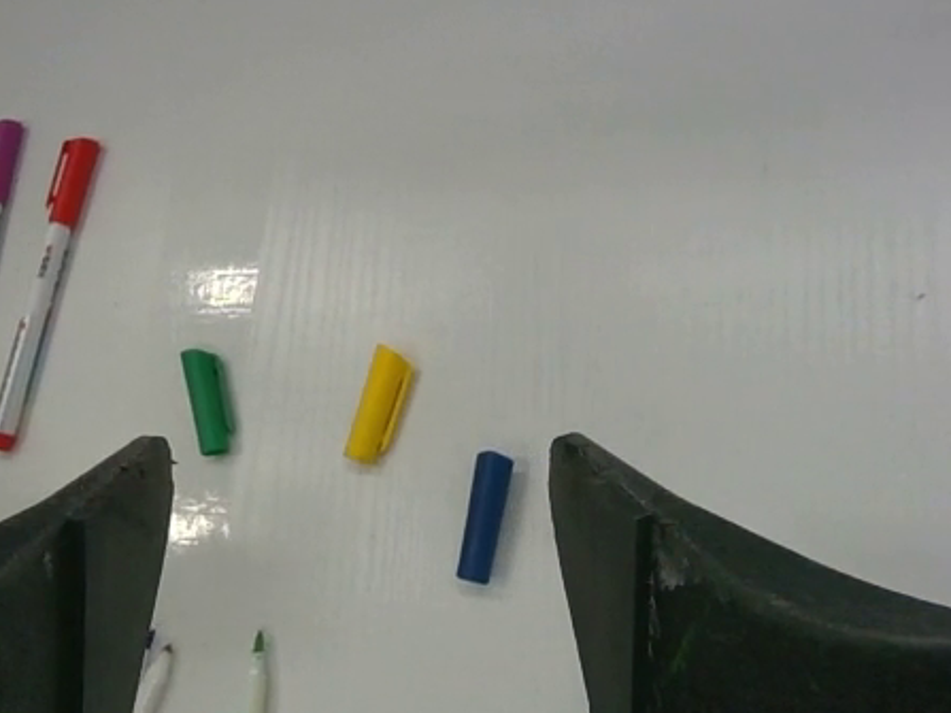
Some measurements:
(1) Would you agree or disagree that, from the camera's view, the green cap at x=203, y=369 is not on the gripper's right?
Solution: Agree.
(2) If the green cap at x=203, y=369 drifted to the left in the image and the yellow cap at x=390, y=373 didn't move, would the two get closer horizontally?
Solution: No.
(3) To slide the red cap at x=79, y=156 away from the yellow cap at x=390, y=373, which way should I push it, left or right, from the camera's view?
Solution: Left.
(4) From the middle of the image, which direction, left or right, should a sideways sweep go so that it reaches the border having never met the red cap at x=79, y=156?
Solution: Right.
